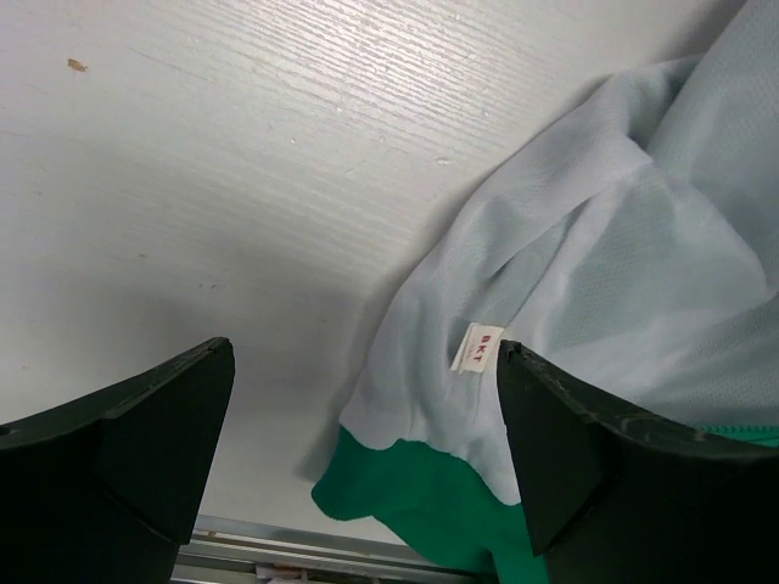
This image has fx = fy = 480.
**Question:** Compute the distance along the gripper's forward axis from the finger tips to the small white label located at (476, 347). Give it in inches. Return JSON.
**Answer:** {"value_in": 2.0}

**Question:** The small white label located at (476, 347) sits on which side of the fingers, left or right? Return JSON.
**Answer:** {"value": "right"}

